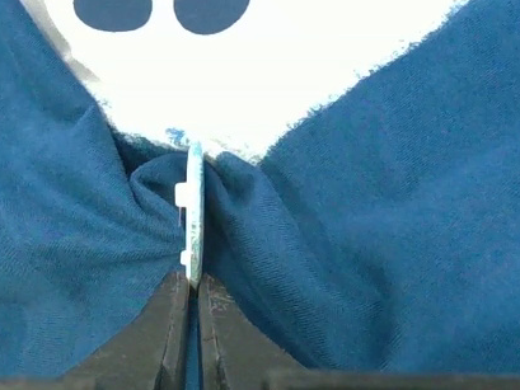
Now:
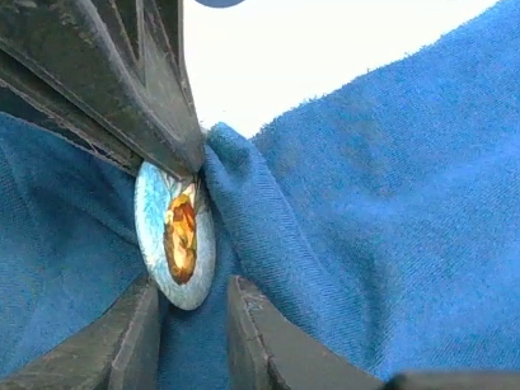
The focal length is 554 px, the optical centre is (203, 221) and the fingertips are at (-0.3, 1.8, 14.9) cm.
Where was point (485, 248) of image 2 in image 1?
[502, 247]
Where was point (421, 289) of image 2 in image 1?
[433, 294]
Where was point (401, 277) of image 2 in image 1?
[412, 283]
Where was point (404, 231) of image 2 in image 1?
[415, 237]
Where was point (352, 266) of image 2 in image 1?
[365, 276]
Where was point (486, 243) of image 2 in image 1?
[503, 242]
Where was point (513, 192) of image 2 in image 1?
out of view
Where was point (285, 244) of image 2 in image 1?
[291, 261]
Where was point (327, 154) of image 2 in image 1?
[339, 166]
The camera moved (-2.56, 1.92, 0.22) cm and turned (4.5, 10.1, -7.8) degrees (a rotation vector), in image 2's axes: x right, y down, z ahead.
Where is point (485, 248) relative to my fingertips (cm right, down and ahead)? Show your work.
In image 1: (502, 247)
Lens distortion: small
Without the rotation = (502, 247) rotated by (-4.5, -10.1, 7.8) degrees = (379, 319)
Disparity in x = 379 − 485 = -106 px
Pixels from centre = 379 − 203 = 176 px
Depth = (focal length × move right − pixels from centre × move ahead) ÷ disparity = (554 × (-2.56) − 176 × 0.22) ÷ (-106) = (-1418.24 − 38.72) ÷ (-106) = -1456.96 ÷ (-106) = 13.7 cm
Right of the camera = (x − centre x) × depth ÷ focal length = (485 − 203) × 13.7 ÷ 554 = 7.0 cm
Down from the camera = (y − centre y) × depth ÷ focal length = (248 − 221) × 13.7 ÷ 554 = 0.7 cm
From the fingertips = (right, down, depth) − fingertips = (7.0, 0.7, 13.7) − (-0.3, 1.8, 14.9) = (7.3, -1.1, -1.2) cm
Between the fingers? no
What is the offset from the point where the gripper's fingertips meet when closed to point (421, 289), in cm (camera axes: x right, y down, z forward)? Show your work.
In image 1: (433, 294)
Lens distortion: small
Without the rotation = (433, 294) rotated by (-4.5, -10.1, 7.8) degrees = (314, 357)
Disparity in x = 314 − 421 = -107 px
Pixels from centre = 314 − 203 = 111 px
Depth = (focal length × move right − pixels from centre × move ahead) ÷ disparity = (554 × (-2.56) − 111 × 0.22) ÷ (-107) = (-1418.24 − 24.42) ÷ (-107) = -1442.66 ÷ (-107) = 13.5 cm
Right of the camera = (x − centre x) × depth ÷ focal length = (421 − 203) × 13.5 ÷ 554 = 5.3 cm
Down from the camera = (y − centre y) × depth ÷ focal length = (289 − 221) × 13.5 ÷ 554 = 1.7 cm
From the fingertips = (right, down, depth) − fingertips = (5.3, 1.7, 13.5) − (-0.3, 1.8, 14.9) = (5.6, -0.1, -1.4) cm
Between the fingers? no
